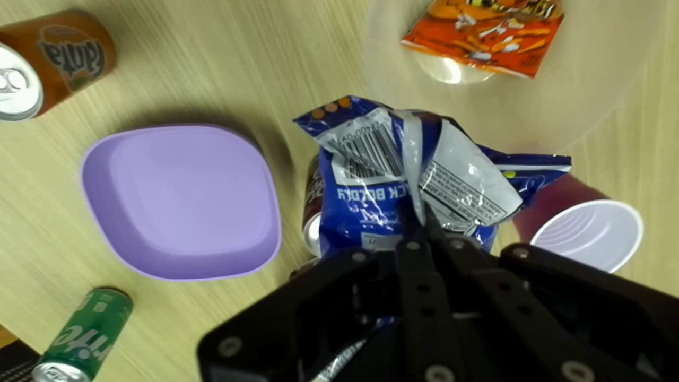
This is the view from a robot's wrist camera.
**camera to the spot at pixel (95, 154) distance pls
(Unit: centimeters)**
Around 36.0 centimeters.

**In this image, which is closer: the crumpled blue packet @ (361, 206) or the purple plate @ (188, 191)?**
The crumpled blue packet.

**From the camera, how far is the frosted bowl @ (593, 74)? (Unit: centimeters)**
Around 36.0 centimeters.

